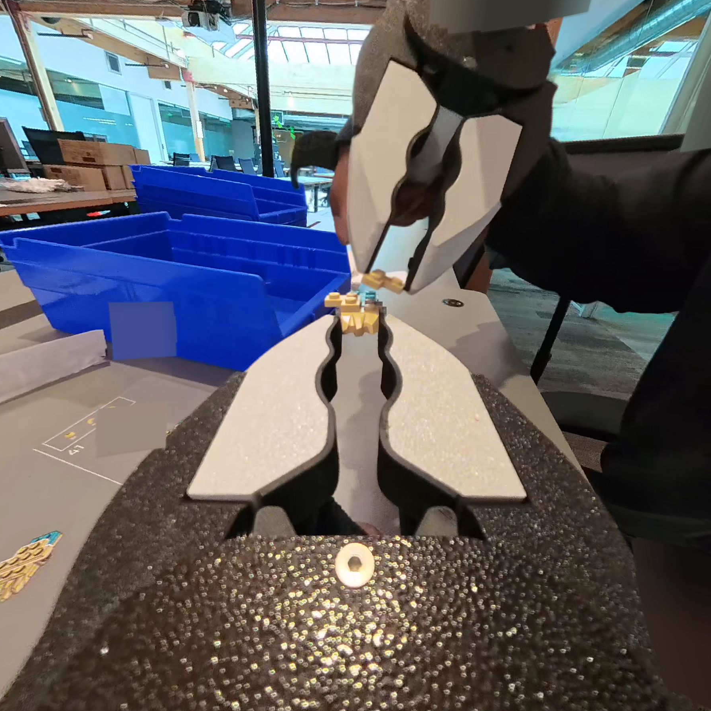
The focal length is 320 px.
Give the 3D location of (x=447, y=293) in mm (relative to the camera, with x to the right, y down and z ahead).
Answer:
(160, -110, 556)

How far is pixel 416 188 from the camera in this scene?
0.611 ft

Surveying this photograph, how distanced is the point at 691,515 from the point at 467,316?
31.3cm

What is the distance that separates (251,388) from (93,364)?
1.011 feet

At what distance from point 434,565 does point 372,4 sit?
6587 mm

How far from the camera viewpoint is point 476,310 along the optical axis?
49.7 centimetres

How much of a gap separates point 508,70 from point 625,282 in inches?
10.26

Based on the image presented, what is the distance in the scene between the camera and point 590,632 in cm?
4.3

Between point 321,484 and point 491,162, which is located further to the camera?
point 491,162

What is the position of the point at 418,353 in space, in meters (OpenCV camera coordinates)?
(0.020, -0.001, 0.102)

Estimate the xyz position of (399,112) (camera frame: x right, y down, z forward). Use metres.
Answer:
(0.019, -0.106, 0.135)

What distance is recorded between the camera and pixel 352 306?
134 millimetres

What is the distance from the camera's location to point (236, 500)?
0.207 feet

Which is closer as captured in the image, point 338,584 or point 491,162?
point 338,584

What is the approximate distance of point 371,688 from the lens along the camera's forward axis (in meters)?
0.040

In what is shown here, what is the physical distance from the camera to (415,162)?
0.568 feet

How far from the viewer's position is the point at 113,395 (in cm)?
27.1

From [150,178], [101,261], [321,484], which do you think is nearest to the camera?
[321,484]

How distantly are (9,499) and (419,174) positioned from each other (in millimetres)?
295

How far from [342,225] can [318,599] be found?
164 mm

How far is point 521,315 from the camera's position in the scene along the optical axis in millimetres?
2539

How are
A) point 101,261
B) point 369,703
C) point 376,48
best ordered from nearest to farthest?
point 369,703 → point 376,48 → point 101,261
